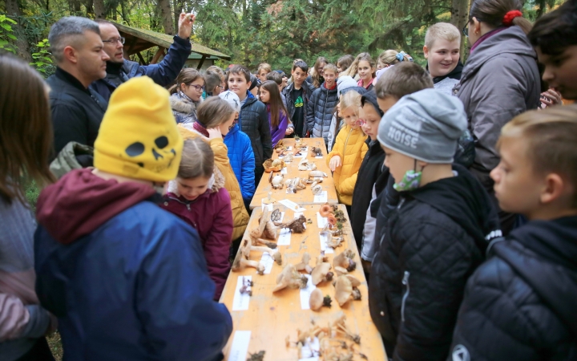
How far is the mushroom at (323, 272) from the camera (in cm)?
202.1
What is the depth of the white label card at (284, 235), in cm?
259.4
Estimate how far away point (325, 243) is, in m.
2.434
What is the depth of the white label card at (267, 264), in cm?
228.5
